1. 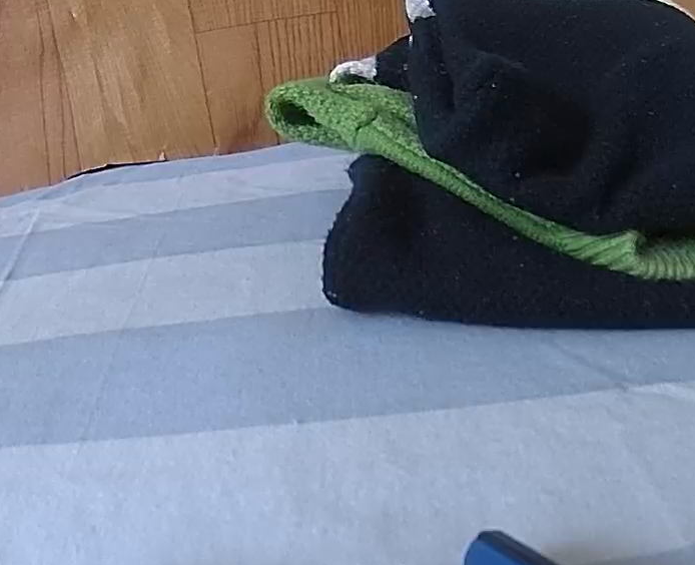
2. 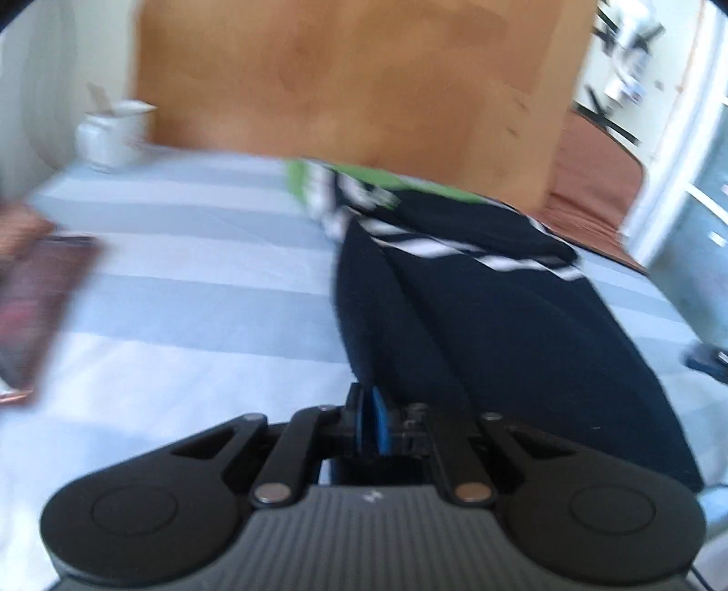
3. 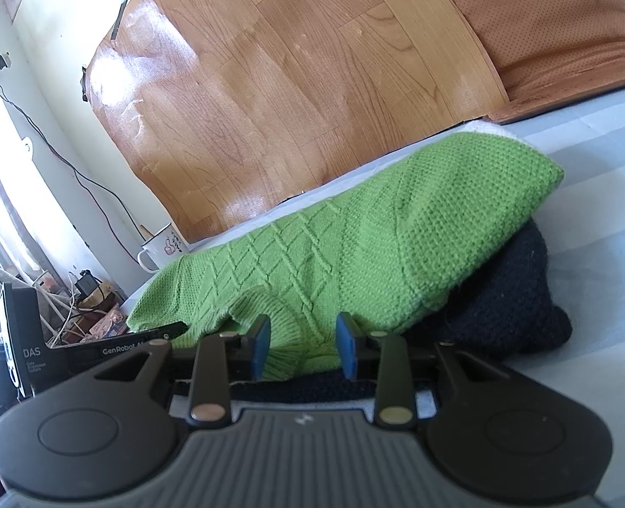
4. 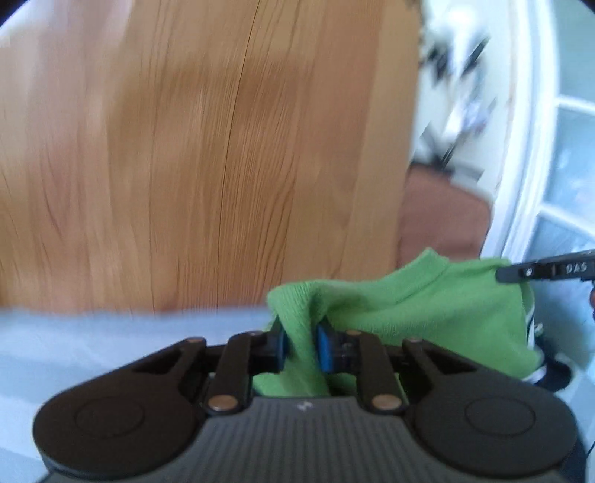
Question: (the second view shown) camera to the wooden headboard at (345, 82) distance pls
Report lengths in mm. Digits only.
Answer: 412

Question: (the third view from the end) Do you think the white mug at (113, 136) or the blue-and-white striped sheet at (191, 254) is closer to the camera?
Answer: blue-and-white striped sheet

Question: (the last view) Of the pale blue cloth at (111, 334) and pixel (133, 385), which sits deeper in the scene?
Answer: pale blue cloth at (111, 334)

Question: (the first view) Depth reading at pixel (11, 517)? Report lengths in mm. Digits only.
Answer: 169

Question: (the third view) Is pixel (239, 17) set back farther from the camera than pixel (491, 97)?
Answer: Yes.

